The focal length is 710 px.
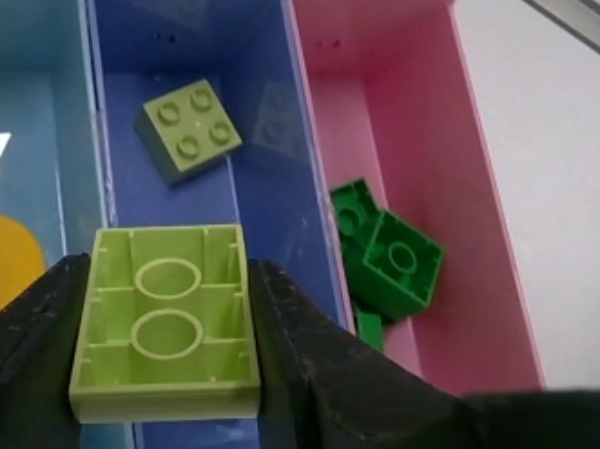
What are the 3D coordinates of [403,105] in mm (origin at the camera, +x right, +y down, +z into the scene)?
(45, -53, 322)

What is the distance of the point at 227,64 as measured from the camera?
30.4cm

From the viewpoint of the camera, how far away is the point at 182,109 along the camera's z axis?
284 mm

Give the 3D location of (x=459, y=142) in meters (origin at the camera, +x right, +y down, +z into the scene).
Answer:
(0.062, -0.033, 0.292)

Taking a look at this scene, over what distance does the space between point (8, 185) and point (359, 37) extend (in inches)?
6.29

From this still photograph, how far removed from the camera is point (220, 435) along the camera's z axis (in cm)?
28.1

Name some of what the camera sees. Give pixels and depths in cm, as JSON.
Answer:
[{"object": "lime-green studded plastic brick", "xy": [165, 314], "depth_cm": 12.5}, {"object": "darker-blue open plastic bin", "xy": [267, 187], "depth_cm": 28.0}]

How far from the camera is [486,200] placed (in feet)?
0.923

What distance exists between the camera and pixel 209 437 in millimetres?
279

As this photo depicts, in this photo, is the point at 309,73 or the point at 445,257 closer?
the point at 445,257

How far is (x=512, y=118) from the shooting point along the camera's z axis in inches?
15.37

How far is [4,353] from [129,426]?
4.66 inches

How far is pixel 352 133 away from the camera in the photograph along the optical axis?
1.114 feet

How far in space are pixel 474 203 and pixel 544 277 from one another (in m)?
0.107

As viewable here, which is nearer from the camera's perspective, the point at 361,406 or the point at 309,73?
the point at 361,406

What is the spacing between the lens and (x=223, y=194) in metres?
0.305

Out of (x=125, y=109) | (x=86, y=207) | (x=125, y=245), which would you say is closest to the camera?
(x=125, y=245)

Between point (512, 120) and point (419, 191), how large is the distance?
10.3 centimetres
